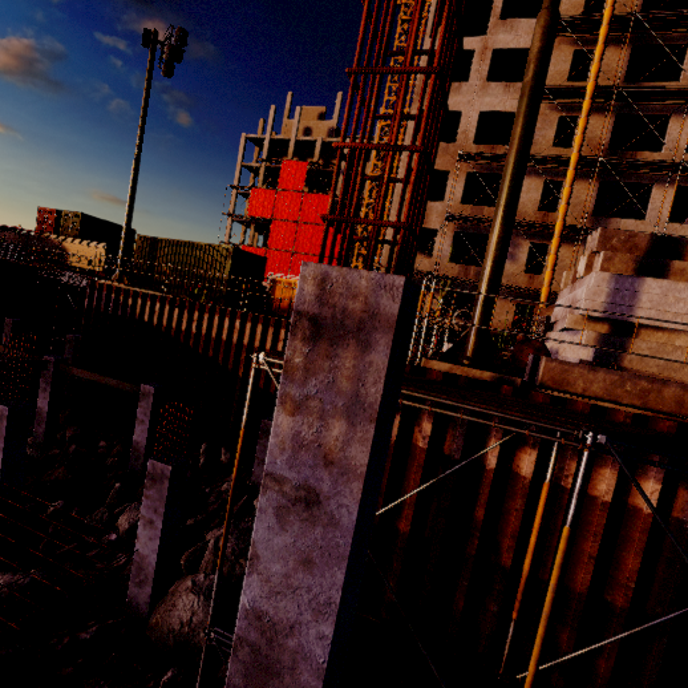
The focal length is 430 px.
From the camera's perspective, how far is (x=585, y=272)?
31.6 ft

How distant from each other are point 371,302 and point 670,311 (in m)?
8.74

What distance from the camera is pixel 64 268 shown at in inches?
1292

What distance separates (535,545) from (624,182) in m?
28.3

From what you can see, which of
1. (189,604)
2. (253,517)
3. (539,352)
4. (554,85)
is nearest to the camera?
(189,604)

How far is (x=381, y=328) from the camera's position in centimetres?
227

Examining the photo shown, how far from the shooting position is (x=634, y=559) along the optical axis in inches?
228

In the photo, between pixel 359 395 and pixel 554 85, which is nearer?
pixel 359 395

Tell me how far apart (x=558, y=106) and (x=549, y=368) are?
25.4 meters

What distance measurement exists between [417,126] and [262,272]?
17.9 m

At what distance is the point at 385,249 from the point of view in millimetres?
31010

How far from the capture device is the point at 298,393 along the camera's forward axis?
2.42 m

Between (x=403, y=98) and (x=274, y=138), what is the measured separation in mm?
65675

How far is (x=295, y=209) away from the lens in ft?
187

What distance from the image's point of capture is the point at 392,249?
2.77 metres

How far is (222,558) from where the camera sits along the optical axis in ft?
19.0

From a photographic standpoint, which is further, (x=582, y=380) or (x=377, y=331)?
(x=582, y=380)

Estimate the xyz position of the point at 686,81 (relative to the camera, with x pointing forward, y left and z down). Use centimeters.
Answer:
(2572, -1983, -1524)

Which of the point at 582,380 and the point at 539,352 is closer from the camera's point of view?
the point at 582,380

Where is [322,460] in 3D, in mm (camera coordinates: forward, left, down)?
(2378, 126, 654)

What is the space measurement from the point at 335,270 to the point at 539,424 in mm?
3362

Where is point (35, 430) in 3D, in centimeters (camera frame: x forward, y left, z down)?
(1675, 1255, 352)

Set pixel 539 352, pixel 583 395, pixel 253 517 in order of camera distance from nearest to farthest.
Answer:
pixel 583 395, pixel 539 352, pixel 253 517
